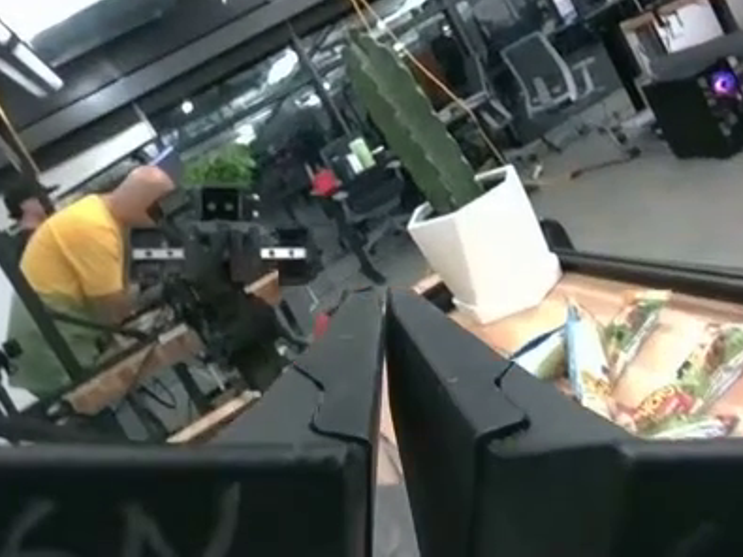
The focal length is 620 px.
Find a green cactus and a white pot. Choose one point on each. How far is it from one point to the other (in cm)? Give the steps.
Green cactus: pixel (424, 145), depth ≈ 68.6 cm
White pot: pixel (482, 245), depth ≈ 66.4 cm
Difference in the image plane ≈ 12.5 cm
Depth difference = 68.6 − 66.4 = 2.2 cm
Total distance = √(difference in the image plane² + depth difference²) = √(12.5² + 2.2²) = 12.7 cm
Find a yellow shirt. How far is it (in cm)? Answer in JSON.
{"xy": [72, 258], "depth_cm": 196.7}
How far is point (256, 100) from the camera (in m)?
4.872
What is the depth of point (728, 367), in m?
0.403
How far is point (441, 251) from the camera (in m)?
0.695
